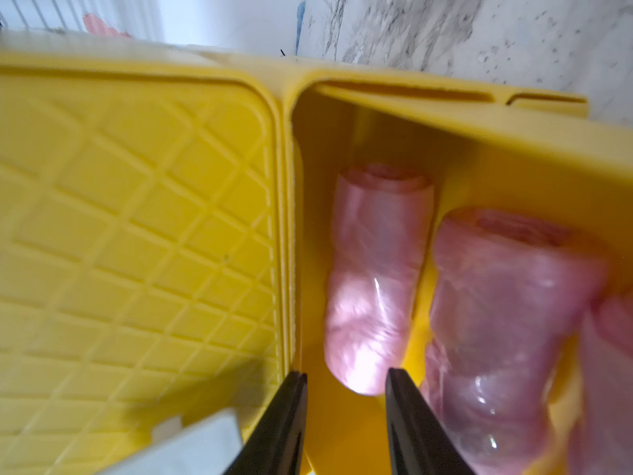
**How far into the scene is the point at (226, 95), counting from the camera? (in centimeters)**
4.8 cm

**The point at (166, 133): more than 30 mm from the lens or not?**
yes

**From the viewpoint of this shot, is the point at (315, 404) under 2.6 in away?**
no

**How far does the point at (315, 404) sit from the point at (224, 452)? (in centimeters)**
9.6 cm

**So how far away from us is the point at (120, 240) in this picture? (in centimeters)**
5.3 cm

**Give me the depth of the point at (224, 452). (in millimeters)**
79 mm

